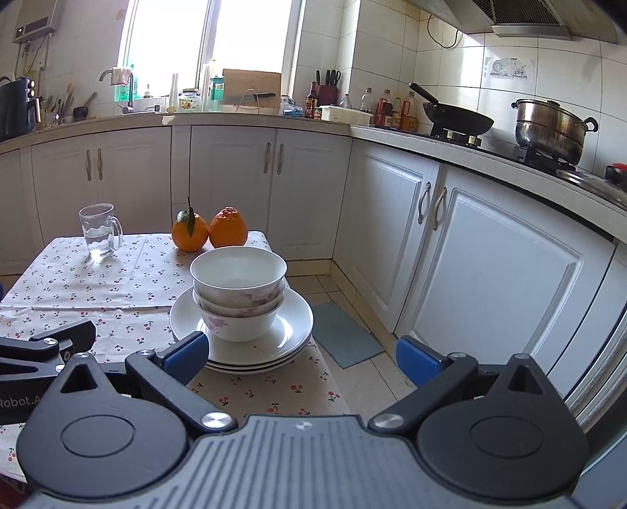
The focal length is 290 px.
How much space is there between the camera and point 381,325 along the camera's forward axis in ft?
3.884

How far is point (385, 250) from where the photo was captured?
1.127 meters

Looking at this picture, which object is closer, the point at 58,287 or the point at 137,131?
the point at 58,287

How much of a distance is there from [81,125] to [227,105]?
0.789 metres

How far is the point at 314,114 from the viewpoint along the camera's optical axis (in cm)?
152.3

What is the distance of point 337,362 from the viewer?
3.573 feet

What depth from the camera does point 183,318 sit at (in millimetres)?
351

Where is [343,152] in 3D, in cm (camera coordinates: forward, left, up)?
(132.6, -19.1, 56.5)

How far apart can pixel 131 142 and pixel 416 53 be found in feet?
5.567

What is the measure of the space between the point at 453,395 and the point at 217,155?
1.296 metres

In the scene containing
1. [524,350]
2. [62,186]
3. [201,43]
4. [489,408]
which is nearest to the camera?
[489,408]

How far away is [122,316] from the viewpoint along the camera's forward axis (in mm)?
372

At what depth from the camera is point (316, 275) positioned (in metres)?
1.642

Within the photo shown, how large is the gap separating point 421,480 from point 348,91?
1710 millimetres

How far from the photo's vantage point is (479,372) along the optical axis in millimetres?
76

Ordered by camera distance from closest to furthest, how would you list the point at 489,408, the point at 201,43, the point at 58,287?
the point at 489,408 < the point at 58,287 < the point at 201,43

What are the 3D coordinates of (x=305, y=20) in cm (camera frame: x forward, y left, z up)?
(131.6, -1.0, 153.3)

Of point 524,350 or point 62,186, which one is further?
point 62,186

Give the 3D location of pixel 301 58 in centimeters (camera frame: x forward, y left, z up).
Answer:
(143.9, 1.9, 128.5)

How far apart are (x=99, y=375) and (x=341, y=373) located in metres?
1.059

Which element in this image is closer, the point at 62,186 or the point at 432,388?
the point at 432,388

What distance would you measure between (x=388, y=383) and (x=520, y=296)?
60.8 centimetres

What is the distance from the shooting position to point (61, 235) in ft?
3.480
